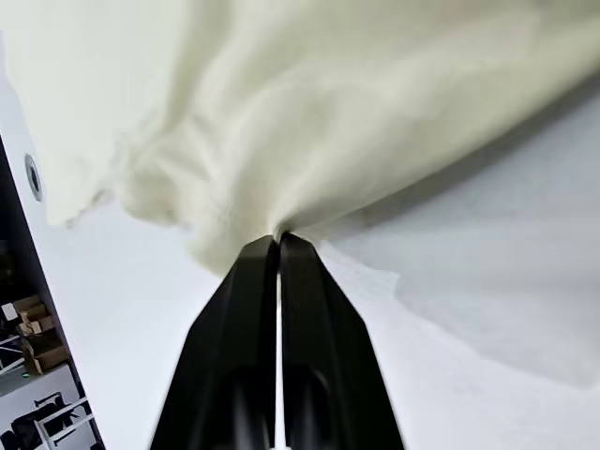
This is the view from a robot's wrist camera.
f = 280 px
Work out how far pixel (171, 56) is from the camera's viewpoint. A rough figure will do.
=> 13 centimetres, roughly.
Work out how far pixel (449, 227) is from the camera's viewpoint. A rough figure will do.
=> 9 centimetres, roughly.
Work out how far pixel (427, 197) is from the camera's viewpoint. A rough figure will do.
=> 9 centimetres, roughly.
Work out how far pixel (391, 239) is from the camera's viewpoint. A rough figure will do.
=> 10 centimetres, roughly.
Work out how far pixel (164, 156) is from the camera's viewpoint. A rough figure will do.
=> 15 centimetres, roughly.
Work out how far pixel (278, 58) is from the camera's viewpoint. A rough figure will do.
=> 10 centimetres, roughly.
